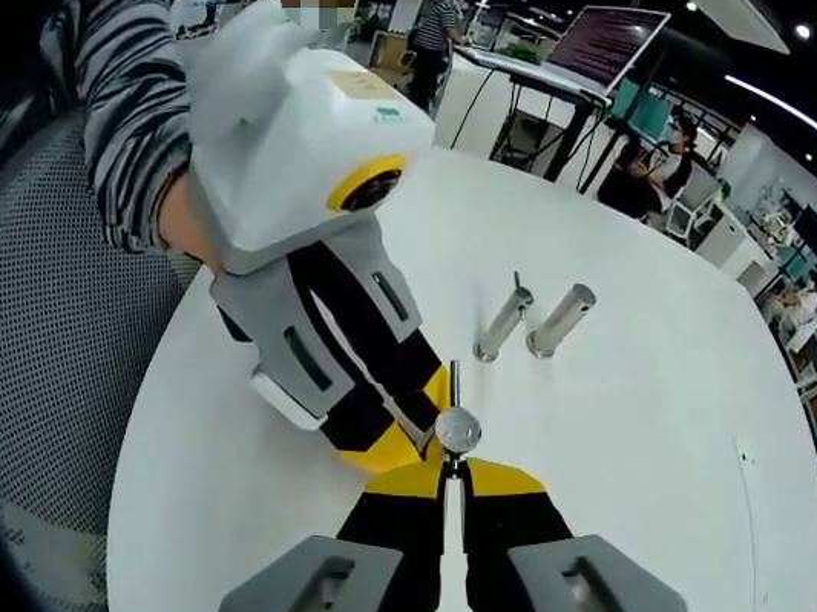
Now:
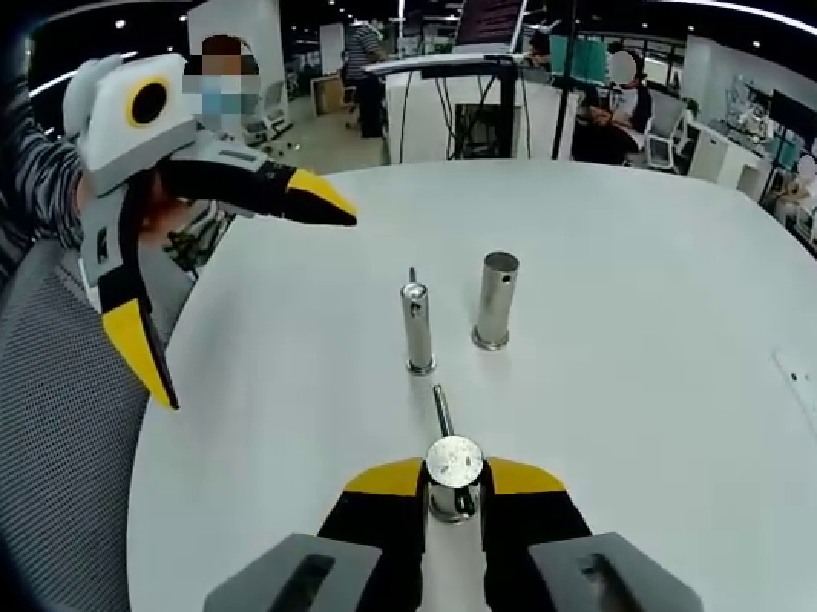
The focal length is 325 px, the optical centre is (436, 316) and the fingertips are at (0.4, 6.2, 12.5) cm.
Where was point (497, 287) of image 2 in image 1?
[572, 311]
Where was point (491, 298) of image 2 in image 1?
[562, 317]
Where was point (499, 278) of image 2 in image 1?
[579, 306]
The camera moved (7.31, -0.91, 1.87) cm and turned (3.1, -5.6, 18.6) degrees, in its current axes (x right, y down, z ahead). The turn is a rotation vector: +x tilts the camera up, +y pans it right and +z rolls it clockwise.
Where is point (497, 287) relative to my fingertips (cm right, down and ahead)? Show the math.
In image 1: (572, 311)
Lens distortion: too large to triangulate
Depth ~ 17.8 cm
Right of the camera = (x - centre x) * depth / focal length = (497 - 436) * 17.8 / 325 = 3.3 cm
Down from the camera = (y - centre y) * depth / focal length = (287 - 316) * 17.8 / 325 = -1.6 cm
Offset = (right, down, depth) - fingertips = (3.3, -1.6, 17.8) - (0.4, 6.2, 12.5) = (2.9, -7.8, 5.3) cm
Is that point where the fingertips would close? no
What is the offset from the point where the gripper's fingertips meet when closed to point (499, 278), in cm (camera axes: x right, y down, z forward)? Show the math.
In image 1: (579, 306)
Lens distortion: too large to triangulate
Depth ~ 17.4 cm
Right of the camera = (x - centre x) * depth / focal length = (499 - 436) * 17.4 / 325 = 3.4 cm
Down from the camera = (y - centre y) * depth / focal length = (278 - 316) * 17.4 / 325 = -2.0 cm
Offset = (right, down, depth) - fingertips = (3.4, -2.0, 17.4) - (0.4, 6.2, 12.5) = (3.0, -8.2, 4.9) cm
Is that point where the fingertips would close? no
